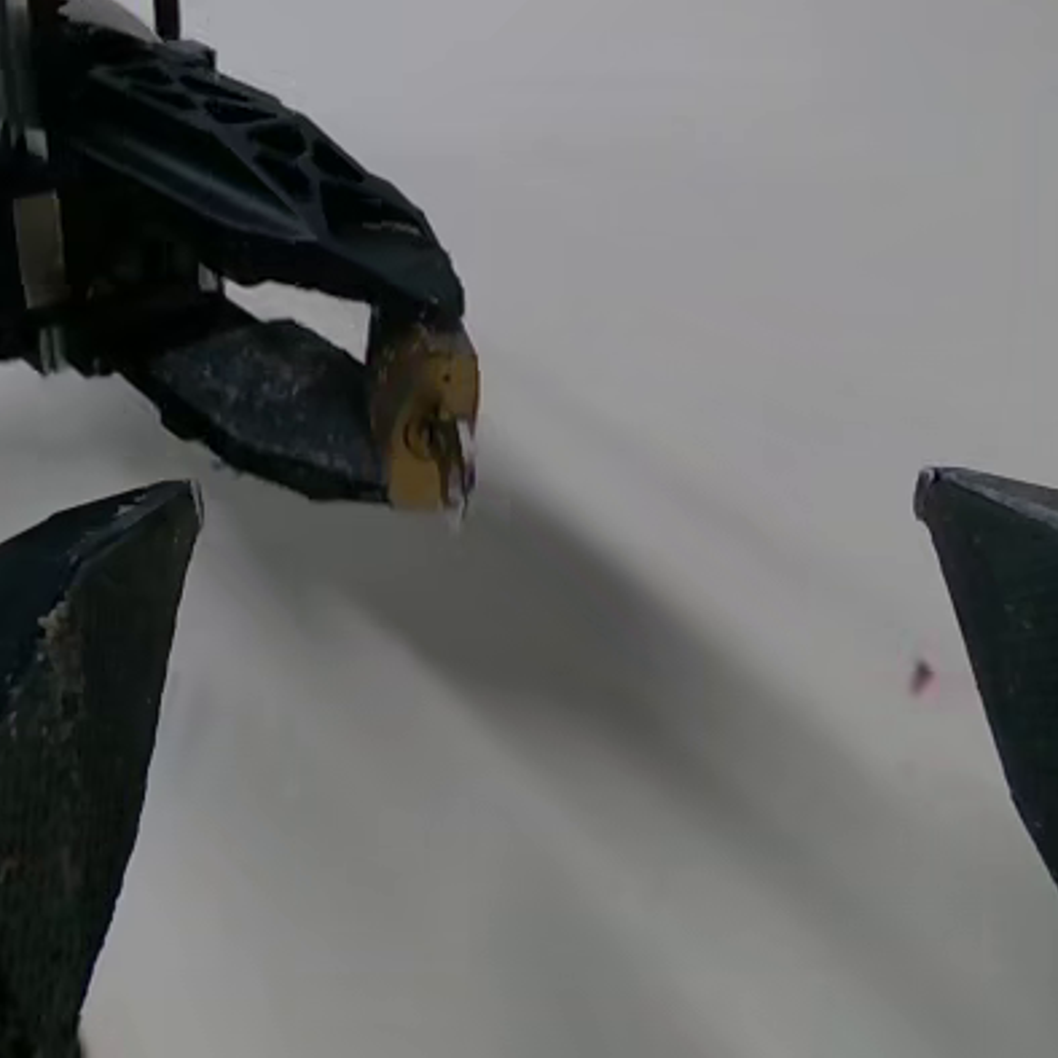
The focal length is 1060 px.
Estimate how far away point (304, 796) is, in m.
0.210
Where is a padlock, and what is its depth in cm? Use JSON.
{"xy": [422, 417], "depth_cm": 13.4}
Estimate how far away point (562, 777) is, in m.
0.199
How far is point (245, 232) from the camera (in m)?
0.138
